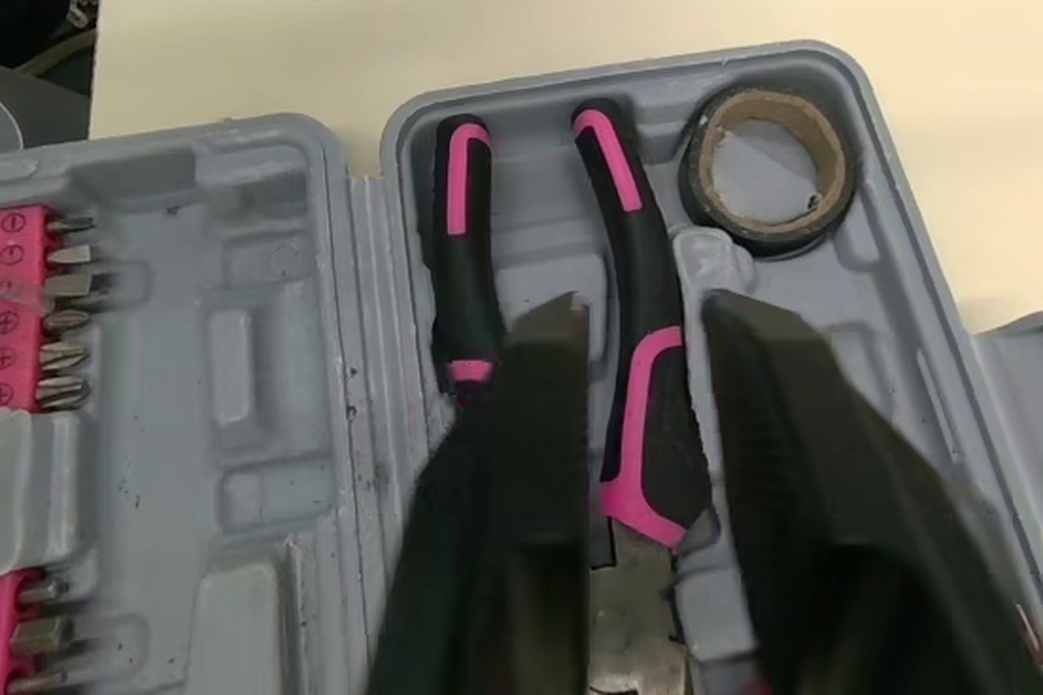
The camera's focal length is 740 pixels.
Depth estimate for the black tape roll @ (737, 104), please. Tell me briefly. The distance from the camera to the black tape roll @ (737, 104) is 7.2 inches.
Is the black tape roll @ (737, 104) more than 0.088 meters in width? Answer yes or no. no
